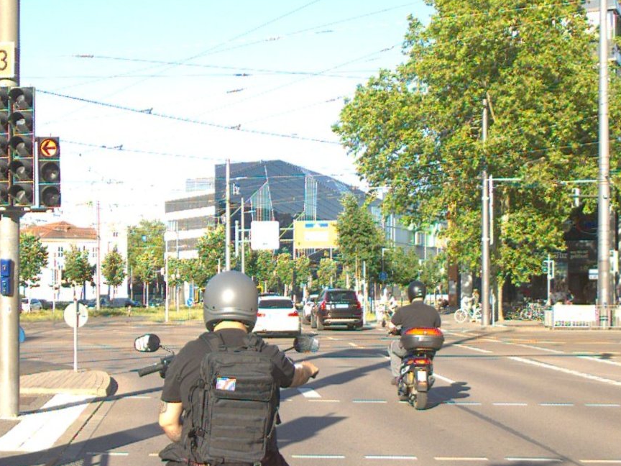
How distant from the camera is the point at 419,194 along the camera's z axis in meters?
70.1

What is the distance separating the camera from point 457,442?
12.3m

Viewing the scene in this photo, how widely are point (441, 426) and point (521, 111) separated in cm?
4923

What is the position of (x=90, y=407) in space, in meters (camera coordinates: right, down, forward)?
(-2.90, 2.18, 15.01)

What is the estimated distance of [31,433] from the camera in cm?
1212

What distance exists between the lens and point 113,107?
85.2ft

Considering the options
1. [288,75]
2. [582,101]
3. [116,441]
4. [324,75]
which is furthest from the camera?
[582,101]

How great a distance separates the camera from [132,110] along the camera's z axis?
26.6 metres

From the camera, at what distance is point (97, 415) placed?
14.3m

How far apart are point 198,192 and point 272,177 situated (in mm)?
4758

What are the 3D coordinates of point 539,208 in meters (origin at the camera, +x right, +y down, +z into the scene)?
(14.20, -1.40, 73.85)

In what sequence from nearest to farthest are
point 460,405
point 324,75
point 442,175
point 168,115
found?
point 460,405, point 324,75, point 168,115, point 442,175

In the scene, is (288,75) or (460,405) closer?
(460,405)

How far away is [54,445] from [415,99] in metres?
52.4

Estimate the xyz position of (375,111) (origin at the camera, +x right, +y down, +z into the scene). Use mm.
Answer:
(3543, -6434, 65216)

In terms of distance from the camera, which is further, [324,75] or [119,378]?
[324,75]

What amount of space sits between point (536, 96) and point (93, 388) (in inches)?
1947

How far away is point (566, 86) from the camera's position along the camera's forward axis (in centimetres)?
6231

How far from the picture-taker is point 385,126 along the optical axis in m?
67.1

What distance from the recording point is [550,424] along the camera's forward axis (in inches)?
571

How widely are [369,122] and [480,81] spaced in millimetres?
6268

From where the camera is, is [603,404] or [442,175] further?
[442,175]

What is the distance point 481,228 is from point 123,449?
57019 mm
